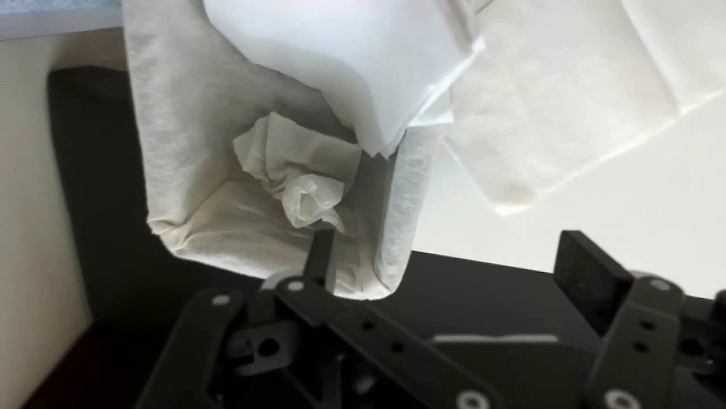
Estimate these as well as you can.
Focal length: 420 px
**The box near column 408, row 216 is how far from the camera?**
Approx. 207 millimetres

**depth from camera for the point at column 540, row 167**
Approx. 276 millimetres

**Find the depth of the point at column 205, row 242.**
Approx. 234 millimetres

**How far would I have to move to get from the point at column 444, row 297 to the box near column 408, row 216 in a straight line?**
Approx. 173 millimetres

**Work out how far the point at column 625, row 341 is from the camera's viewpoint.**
Approx. 86 millimetres

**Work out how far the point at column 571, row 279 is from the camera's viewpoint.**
Approx. 150 millimetres

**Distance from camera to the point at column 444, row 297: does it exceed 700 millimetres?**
No

